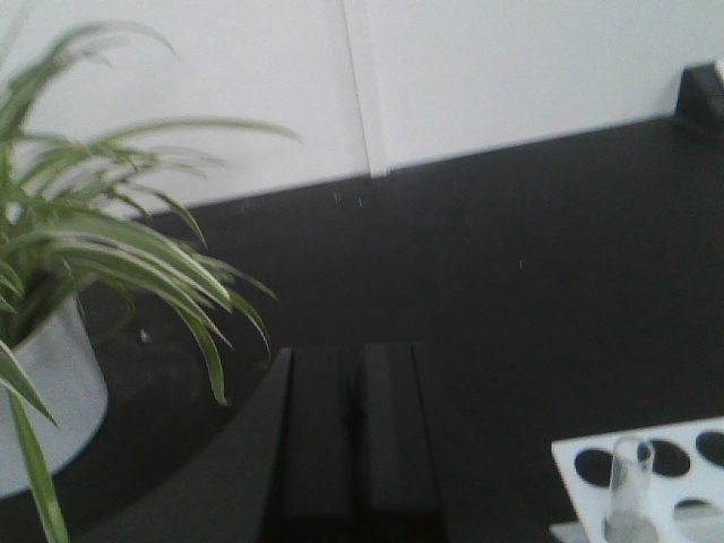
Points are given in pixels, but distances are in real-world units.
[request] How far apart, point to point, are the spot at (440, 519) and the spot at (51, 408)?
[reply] 439 millimeters
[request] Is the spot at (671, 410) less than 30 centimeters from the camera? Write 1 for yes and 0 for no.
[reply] 0
